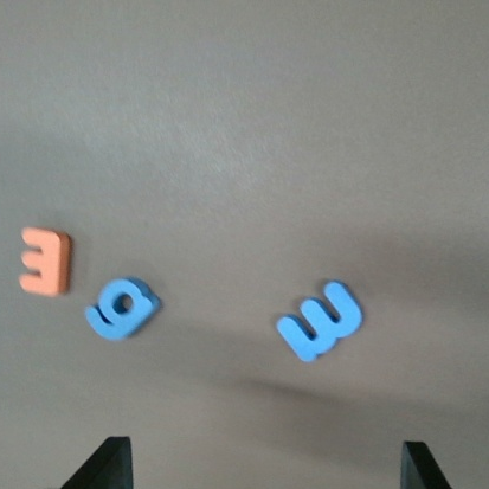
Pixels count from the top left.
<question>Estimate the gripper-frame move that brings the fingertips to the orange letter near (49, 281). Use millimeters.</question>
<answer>The gripper should go 112 millimeters left, 61 millimeters up and 67 millimeters forward.</answer>
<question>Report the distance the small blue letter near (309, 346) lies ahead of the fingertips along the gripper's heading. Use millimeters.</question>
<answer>About 52 millimeters.</answer>
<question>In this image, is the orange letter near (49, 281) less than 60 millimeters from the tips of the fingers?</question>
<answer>No.</answer>
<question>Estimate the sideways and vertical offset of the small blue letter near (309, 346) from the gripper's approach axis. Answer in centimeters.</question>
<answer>Shift 1.6 centimeters right and 3.1 centimeters up.</answer>
